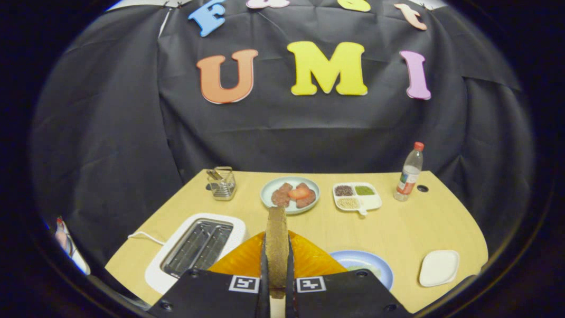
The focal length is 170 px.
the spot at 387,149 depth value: 0.75 metres.
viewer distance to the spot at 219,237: 0.23 metres.
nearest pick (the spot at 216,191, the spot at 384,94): The spot at 216,191.
